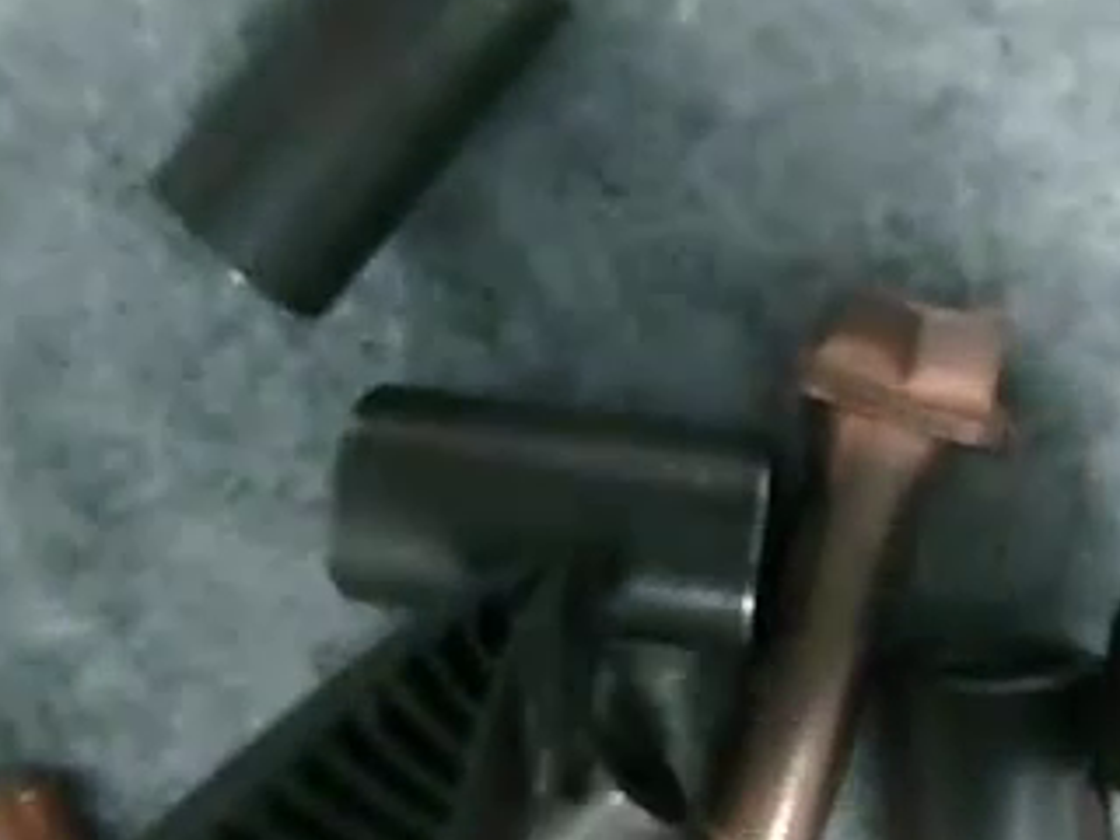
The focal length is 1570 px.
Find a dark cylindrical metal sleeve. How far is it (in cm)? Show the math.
Pixel: (411, 29)
Edge pixels: (269, 25), (442, 162)
Span in the image = √((442 − 269)² + (162 − 25)²) = 221 px
True span ≈ 1.7 cm
Depth = focal length × true span / span in the image = 1570 × 1.7 / 221 = 12.1 cm
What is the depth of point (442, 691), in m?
0.103
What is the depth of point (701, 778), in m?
0.128
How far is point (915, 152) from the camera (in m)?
0.127
